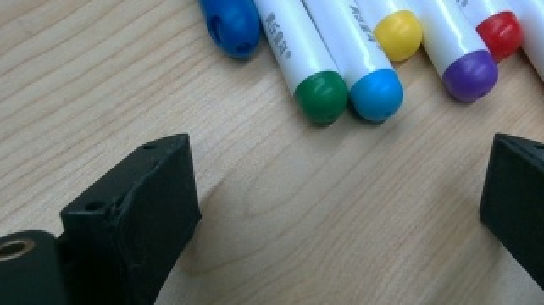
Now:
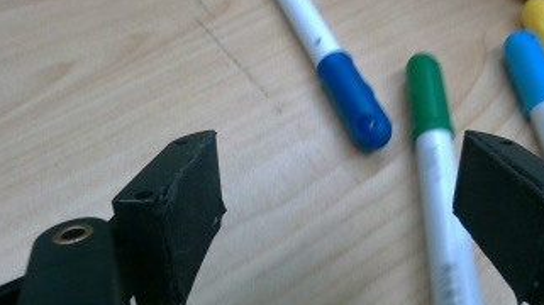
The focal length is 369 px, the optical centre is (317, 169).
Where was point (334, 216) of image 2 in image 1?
out of view
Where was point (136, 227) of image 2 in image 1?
on the gripper
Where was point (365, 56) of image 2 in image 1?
out of view
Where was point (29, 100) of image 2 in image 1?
out of view
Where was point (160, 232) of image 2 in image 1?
on the gripper
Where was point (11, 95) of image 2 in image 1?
out of view
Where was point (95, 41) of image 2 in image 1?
out of view
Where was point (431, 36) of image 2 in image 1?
out of view
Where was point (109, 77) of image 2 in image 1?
out of view
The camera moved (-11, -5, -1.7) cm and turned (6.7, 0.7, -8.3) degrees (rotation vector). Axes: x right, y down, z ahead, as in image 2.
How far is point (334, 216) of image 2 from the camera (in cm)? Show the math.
Match in image 1: out of view, so can't triangulate
Depth ≈ 13.9 cm
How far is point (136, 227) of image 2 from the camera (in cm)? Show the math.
Match in image 1: it moves with the camera, so can't triangulate
Depth ≈ 7.0 cm
